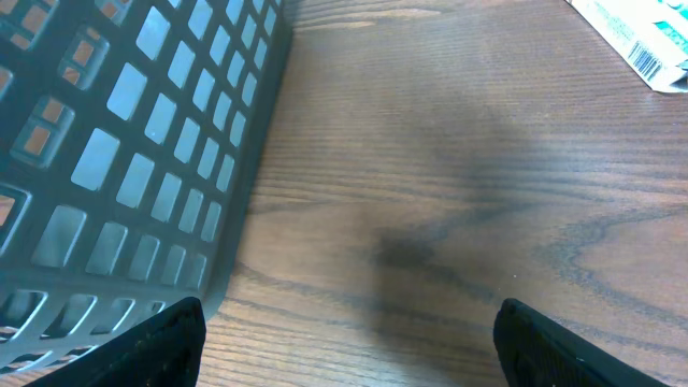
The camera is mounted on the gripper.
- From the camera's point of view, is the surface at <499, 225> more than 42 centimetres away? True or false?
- False
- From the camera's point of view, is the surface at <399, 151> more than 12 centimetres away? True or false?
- True
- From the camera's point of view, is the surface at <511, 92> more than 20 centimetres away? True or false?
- True
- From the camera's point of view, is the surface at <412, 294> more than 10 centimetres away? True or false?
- True
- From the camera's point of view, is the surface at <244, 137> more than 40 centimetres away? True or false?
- False
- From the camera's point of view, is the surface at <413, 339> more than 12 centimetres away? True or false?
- True
